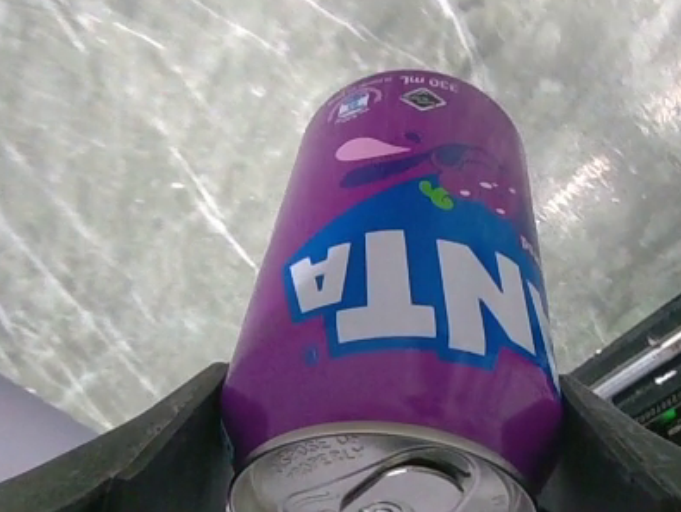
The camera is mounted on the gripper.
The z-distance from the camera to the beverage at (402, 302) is 11.4 centimetres.
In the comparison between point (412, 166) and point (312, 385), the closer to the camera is point (312, 385).
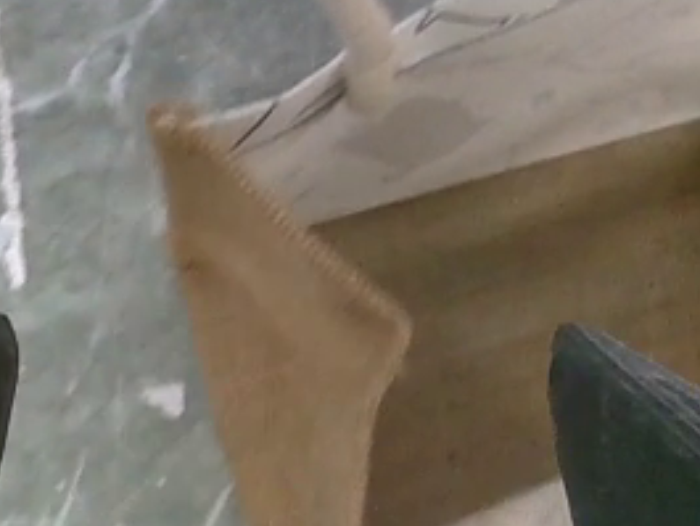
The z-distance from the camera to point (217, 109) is 37.5 centimetres.
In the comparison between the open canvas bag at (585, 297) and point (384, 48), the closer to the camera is point (384, 48).
